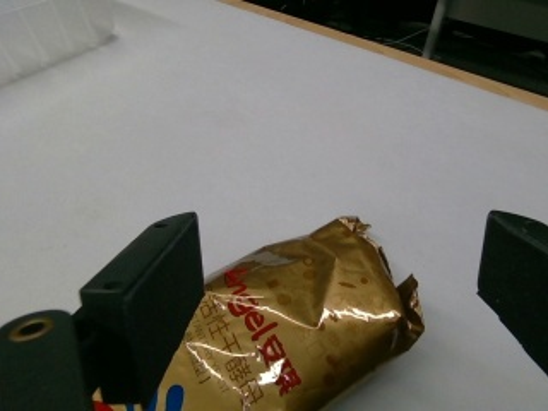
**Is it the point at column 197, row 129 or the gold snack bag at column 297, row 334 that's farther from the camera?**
The point at column 197, row 129.

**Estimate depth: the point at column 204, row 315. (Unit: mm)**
161 millimetres.

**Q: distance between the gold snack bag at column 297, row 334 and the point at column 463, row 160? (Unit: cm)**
19.6 centimetres.

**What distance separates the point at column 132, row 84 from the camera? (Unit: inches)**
13.2 inches.

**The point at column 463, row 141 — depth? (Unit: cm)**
28.2 centimetres.

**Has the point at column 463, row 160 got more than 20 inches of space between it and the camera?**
No.

